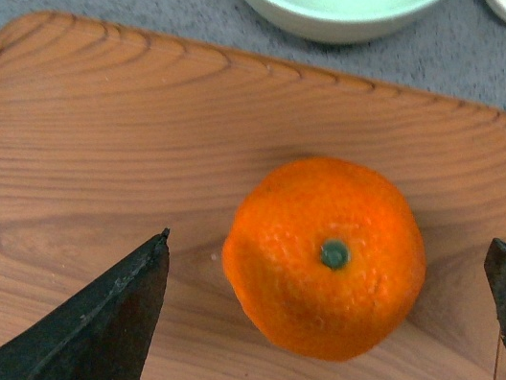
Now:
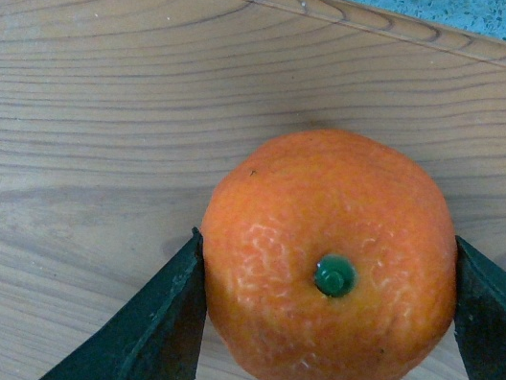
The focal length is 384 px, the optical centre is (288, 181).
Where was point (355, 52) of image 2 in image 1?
[310, 102]
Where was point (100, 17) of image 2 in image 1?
[109, 80]
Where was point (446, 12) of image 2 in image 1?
[381, 70]
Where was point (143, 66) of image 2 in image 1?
[142, 117]
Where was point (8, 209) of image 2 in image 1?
[27, 234]
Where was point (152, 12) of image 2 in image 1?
[151, 76]
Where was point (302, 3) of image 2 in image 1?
[267, 66]
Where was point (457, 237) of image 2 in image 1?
on the gripper
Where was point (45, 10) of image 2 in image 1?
[66, 75]
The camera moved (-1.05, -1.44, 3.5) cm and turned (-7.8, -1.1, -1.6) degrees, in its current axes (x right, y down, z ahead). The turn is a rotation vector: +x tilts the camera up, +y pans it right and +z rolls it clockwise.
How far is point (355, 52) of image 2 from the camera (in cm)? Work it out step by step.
Match in image 1: (310, 102)
Lens distortion: small
Without the rotation = (310, 102) rotated by (7.8, 1.1, 1.6) degrees = (321, 46)
Parallax in x = 321 - 355 = -34 px
Pixels from centre = 321 - 288 = 33 px
Depth = (focal length × move right - pixels from centre × move ahead) / parallax = (384 × (-1.05) - 33 × 3.5) / (-34) = (-403.2 - 115.5) / (-34) = -518.7 / (-34) = 15.3 cm
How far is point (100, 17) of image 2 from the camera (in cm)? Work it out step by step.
Match in image 1: (109, 80)
Lens distortion: small
Without the rotation = (109, 80) rotated by (7.8, 1.1, 1.6) degrees = (113, 18)
Parallax in x = 113 - 100 = 13 px
Pixels from centre = 113 - 288 = -175 px
Depth = (focal length × move right - pixels from centre × move ahead) / parallax = (384 × (-1.05) - (-175) × 3.5) / 13 = (-403.2 - (-612.5)) / 13 = 209.3 / 13 = 16.1 cm
